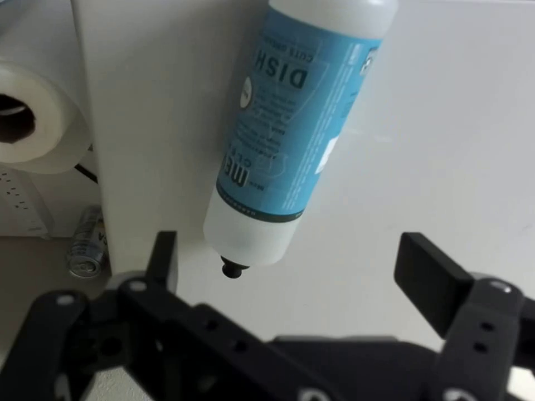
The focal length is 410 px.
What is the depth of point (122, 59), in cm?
25.4
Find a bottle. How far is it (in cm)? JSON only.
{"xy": [288, 122], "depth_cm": 21.5}
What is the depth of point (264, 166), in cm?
23.3
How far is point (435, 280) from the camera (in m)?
0.132
